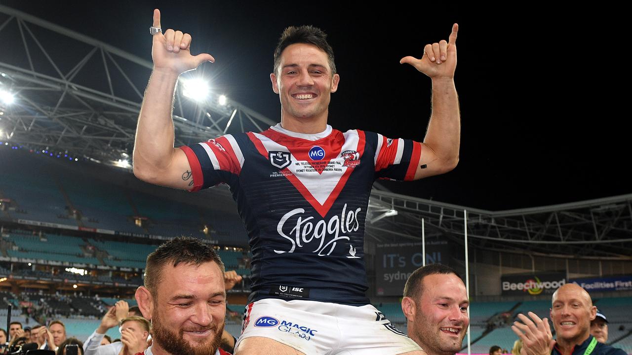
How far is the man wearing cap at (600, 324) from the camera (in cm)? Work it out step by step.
Edges: (598, 310), (598, 341)
Actual size ≈ 33.1 cm
Size in the image = 341 - 310 = 31 px
Focal length ≈ 560 px
Distance from the camera = focal length * actual size / size in the image = 560 * 33.1 / 31 = 597.9 cm
